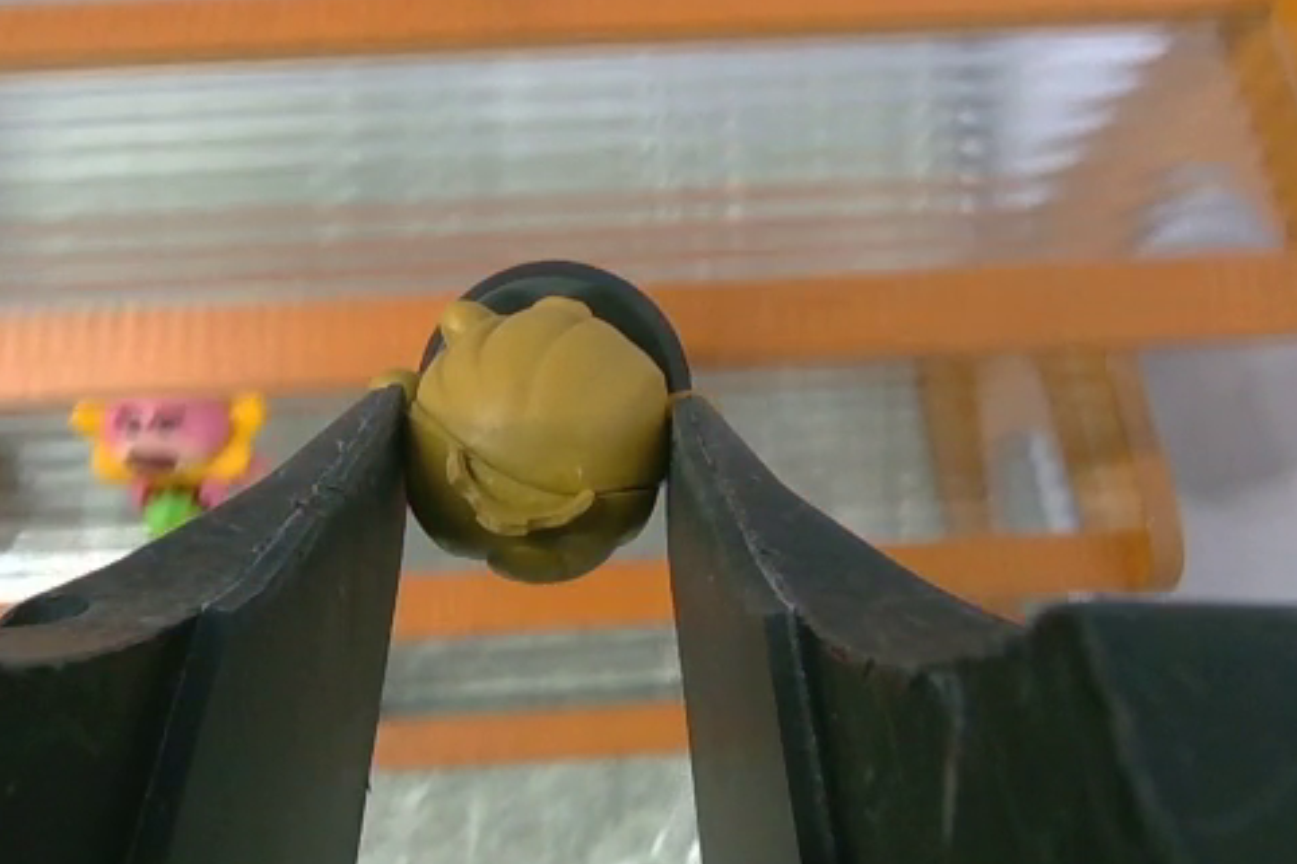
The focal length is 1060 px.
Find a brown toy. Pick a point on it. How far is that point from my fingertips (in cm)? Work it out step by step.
Where the fingertips would meet: pixel (534, 417), depth ≈ 14.9 cm
Brown toy: pixel (536, 410), depth ≈ 12.7 cm
Ahead = object depth − fingertip depth = 12.7 − 14.9 = -2.2 cm
Right of the fingertips ≈ 0.1 cm
Down from the fingertips ≈ -0.3 cm
Straight-line distance = √(ahead² + right² + down²) = √((-2.2)² + 0.1² + (-0.3)²) = 2.2 cm
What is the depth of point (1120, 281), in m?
0.24
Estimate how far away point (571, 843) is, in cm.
45.0
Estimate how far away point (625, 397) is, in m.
0.13
